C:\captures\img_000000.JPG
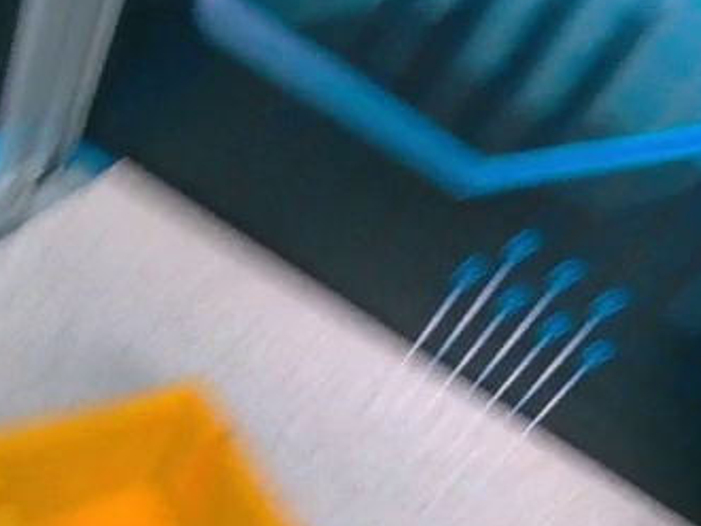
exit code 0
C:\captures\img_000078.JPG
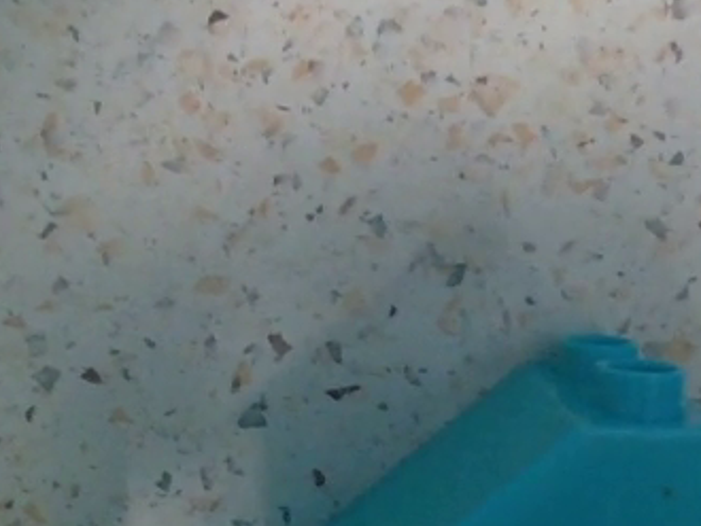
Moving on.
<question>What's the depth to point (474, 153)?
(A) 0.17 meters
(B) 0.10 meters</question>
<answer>B</answer>
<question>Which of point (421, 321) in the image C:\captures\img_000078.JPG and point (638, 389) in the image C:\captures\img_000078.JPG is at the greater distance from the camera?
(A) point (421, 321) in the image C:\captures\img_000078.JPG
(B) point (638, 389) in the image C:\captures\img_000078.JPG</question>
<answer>A</answer>
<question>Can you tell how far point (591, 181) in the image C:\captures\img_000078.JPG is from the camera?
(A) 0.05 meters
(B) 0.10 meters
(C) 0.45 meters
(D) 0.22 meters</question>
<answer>B</answer>
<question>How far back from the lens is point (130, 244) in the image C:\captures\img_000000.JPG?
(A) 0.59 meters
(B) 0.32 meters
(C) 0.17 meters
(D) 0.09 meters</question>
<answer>A</answer>
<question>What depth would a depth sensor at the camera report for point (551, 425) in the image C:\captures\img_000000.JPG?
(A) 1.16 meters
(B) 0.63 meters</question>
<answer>B</answer>
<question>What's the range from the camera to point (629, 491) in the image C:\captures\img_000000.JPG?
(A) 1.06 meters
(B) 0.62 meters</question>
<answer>B</answer>
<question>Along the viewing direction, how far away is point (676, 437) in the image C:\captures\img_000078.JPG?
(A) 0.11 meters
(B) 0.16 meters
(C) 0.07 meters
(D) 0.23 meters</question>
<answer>C</answer>
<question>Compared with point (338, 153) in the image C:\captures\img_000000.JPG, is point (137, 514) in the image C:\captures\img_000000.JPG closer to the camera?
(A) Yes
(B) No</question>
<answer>A</answer>
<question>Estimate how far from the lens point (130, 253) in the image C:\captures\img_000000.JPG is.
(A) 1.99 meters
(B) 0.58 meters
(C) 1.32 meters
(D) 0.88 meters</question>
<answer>B</answer>
